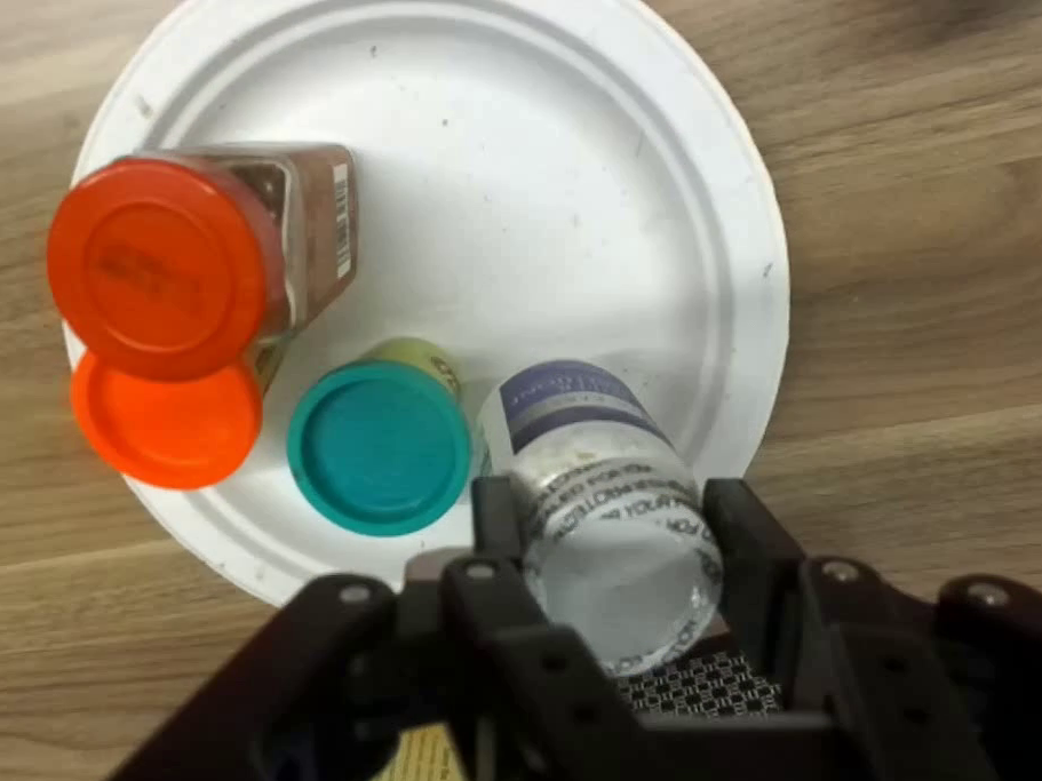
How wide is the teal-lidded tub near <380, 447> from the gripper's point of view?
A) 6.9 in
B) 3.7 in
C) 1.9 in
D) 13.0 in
C
